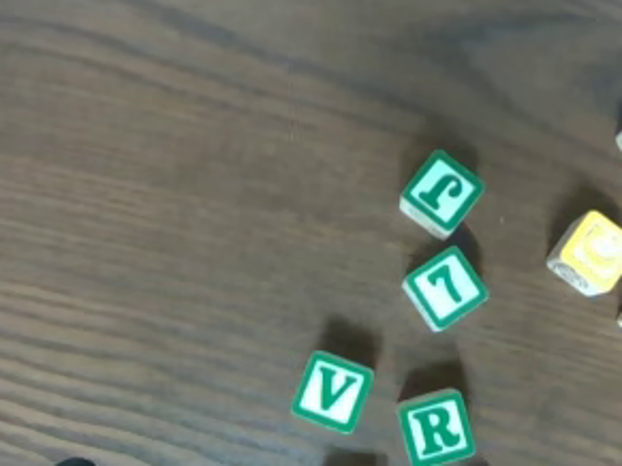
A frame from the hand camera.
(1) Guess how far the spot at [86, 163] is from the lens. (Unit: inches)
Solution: 15.0 inches.
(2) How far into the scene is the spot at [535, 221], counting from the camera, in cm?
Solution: 35.3 centimeters.
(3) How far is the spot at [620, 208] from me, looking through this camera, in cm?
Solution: 34.9 centimeters.
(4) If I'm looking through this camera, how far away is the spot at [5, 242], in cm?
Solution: 37.7 centimeters.
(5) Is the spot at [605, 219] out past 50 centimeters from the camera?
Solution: No.
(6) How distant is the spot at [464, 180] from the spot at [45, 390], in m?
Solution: 0.228 meters.
